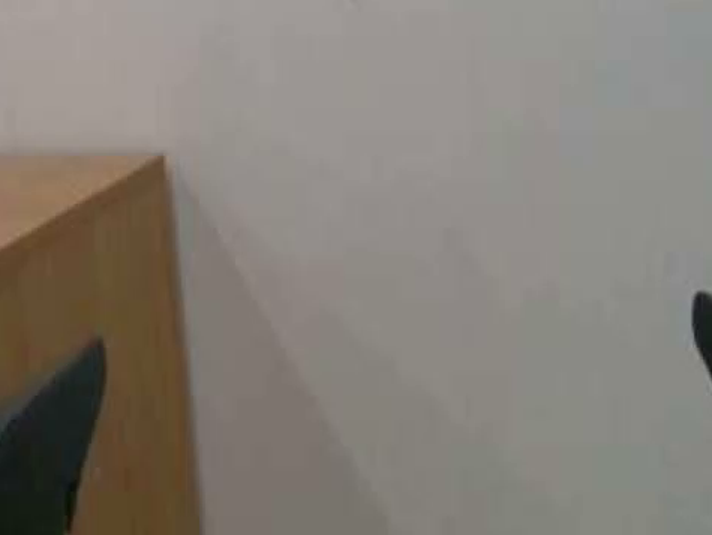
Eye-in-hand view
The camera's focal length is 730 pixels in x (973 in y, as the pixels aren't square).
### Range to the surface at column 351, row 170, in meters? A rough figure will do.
Looks like 0.63 m.

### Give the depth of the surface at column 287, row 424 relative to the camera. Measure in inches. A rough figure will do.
It's about 28 in away.

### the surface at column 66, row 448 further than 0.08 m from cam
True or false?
true

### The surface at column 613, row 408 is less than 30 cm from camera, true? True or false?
false

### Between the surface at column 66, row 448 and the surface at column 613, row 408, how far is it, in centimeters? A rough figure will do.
About 59 cm.

